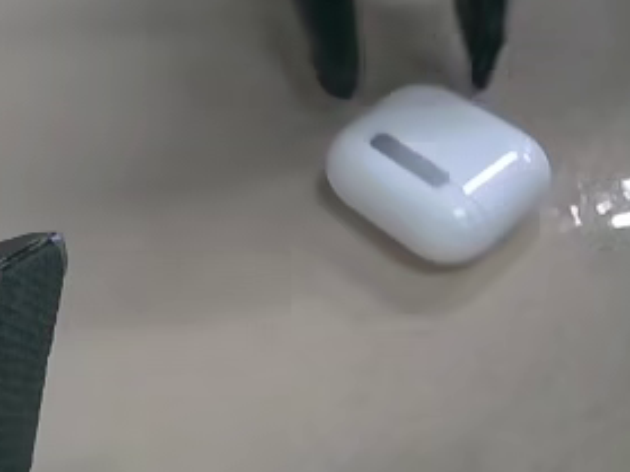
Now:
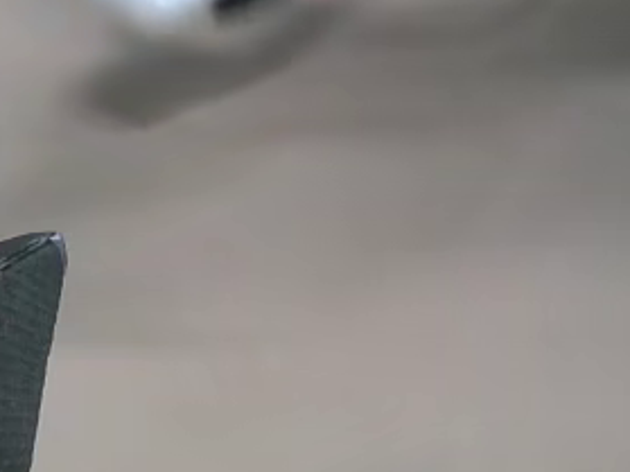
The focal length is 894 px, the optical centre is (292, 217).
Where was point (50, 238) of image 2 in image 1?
on the gripper
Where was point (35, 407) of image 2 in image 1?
on the gripper
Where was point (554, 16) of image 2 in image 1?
out of view
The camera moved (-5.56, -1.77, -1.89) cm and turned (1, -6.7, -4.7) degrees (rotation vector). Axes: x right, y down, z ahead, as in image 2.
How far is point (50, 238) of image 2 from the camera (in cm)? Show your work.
In image 1: it moves with the camera, so can't triangulate
Estimated depth ≈ 9.8 cm
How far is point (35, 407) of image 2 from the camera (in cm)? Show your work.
In image 1: it moves with the camera, so can't triangulate
Estimated depth ≈ 9.3 cm
